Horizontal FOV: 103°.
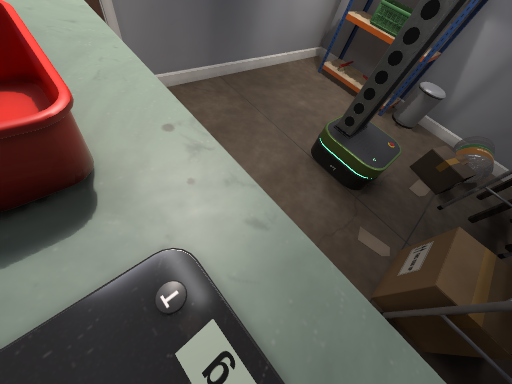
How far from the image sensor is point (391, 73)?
102.2 cm

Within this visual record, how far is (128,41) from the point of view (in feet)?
4.14

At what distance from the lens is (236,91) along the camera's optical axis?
180.6 centimetres

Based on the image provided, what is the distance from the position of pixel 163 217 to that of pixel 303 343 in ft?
0.45

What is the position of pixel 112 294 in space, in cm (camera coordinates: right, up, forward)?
(-8.1, -5.8, 11.6)

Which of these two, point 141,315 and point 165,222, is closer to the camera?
point 141,315

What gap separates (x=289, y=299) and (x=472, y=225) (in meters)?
2.11

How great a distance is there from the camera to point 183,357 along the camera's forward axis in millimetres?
107

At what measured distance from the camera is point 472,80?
1.83 metres

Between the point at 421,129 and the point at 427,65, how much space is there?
23.93 inches

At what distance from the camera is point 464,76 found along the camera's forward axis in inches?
73.12

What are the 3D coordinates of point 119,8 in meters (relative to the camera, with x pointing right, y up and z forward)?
(-0.757, 1.018, 1.132)

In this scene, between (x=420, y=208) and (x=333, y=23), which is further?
(x=333, y=23)

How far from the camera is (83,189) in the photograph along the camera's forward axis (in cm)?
16.3

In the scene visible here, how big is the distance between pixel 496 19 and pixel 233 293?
9.148 feet

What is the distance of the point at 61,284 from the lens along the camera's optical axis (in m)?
0.13

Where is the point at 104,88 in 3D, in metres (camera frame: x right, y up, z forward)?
(-0.172, 0.118, 0.232)

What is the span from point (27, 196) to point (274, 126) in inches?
64.17

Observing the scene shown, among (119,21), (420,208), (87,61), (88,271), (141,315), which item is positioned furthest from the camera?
(420,208)

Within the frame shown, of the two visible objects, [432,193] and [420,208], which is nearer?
[420,208]

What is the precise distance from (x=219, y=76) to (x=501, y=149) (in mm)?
2704

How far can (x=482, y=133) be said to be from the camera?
1939mm

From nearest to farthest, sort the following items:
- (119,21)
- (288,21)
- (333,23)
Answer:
(119,21), (288,21), (333,23)
